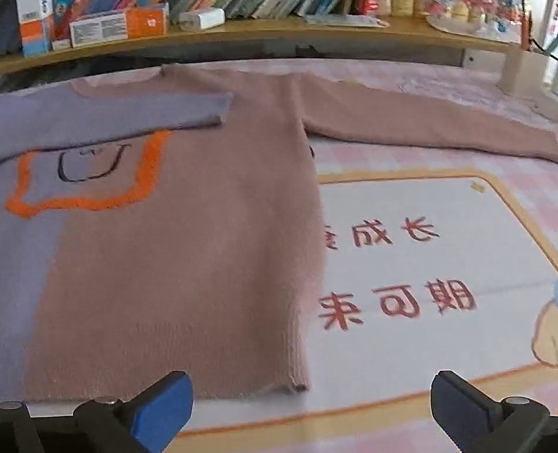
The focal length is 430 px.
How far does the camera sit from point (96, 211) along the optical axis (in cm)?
30.3

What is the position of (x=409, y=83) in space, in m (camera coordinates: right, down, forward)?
(0.166, -0.191, 0.537)

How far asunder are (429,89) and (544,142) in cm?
16.7

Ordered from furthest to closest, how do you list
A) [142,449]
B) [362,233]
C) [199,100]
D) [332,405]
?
1. [199,100]
2. [362,233]
3. [332,405]
4. [142,449]

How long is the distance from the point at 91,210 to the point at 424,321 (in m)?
0.240

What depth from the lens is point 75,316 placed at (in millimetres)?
229

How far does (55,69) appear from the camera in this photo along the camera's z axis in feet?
2.148

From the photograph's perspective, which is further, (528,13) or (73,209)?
(528,13)

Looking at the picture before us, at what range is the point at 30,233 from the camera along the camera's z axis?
284 millimetres

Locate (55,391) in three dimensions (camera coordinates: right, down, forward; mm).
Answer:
(-117, 81, 193)

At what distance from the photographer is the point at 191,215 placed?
29.8 cm

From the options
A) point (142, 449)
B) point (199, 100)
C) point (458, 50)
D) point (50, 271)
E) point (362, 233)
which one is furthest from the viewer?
point (458, 50)

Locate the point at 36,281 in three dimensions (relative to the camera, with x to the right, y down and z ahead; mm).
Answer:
(-155, 31, 248)

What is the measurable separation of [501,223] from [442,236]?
0.059m

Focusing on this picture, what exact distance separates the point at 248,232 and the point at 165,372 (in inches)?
4.29

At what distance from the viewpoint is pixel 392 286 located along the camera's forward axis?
0.258 meters

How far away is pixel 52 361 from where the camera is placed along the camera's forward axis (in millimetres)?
206

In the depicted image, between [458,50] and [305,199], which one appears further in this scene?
[458,50]

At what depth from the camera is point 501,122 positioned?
0.445 metres

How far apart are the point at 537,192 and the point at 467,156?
75mm

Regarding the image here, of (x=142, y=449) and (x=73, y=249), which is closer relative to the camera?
(x=142, y=449)

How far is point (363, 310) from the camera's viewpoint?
24.3 cm

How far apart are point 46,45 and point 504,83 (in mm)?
672
